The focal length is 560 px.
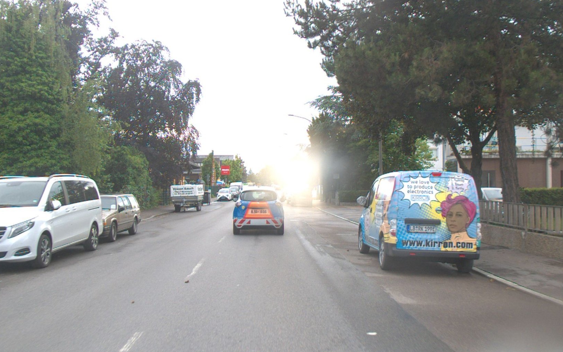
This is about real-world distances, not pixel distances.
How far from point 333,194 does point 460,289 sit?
45006mm

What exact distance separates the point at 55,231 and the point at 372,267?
22.2ft

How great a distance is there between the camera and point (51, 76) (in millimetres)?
21981

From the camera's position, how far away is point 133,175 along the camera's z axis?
3570cm

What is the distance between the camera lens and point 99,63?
3984cm

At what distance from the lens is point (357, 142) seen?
46.9 m

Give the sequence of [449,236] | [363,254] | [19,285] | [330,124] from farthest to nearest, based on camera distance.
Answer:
[330,124], [363,254], [449,236], [19,285]

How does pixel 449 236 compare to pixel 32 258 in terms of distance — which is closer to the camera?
pixel 449 236

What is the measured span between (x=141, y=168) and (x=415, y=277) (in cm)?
2968

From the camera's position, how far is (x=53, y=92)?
21.7 m

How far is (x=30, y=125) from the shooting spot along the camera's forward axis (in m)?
20.6

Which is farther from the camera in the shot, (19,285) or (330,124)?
(330,124)

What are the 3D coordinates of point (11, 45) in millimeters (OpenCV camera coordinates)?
(-10280, -4725, 21062)

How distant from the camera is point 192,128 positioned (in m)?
47.3

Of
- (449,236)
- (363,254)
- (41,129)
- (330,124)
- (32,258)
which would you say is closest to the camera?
(449,236)

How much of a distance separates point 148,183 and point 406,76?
3007cm

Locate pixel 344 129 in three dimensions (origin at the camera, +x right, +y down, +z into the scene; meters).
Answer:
(5.65, -3.94, 50.06)

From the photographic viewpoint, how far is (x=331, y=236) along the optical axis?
17.1 metres

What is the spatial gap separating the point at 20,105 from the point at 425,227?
55.5 ft

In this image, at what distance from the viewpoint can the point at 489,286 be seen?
9008 mm

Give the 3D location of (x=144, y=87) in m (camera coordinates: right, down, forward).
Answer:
(-11.04, -6.80, 44.83)

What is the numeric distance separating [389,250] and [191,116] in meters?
38.7

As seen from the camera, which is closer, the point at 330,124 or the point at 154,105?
the point at 154,105
